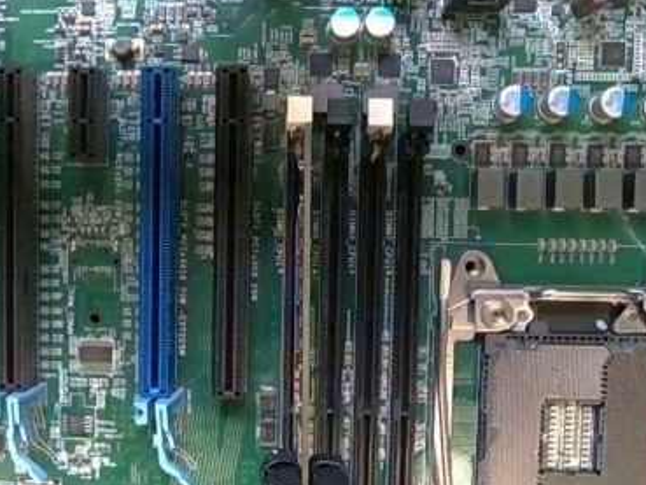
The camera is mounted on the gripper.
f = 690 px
Q1. If I'm looking through this camera, how far away is point column 491, row 130? Answer in cm. Use a full sentence.
A1. Seen from the camera, point column 491, row 130 lies at a depth of 19.8 centimetres.

Q2. How far do you reckon point column 67, row 461 is from point column 25, row 161? Answer in cm. Use a full sentence.
A2. As the crow flies, point column 67, row 461 to point column 25, row 161 is 8.8 centimetres.

Q3. What's the depth to point column 228, row 291? Answer in cm. Use a full sentence.
A3. The camera sees point column 228, row 291 at a depth of 19.1 centimetres.

Q4. Measure point column 491, row 130 to point column 228, row 291, straight line. Answer in cm. Use a full sentence.
A4. Point column 491, row 130 and point column 228, row 291 are 8.5 centimetres apart.

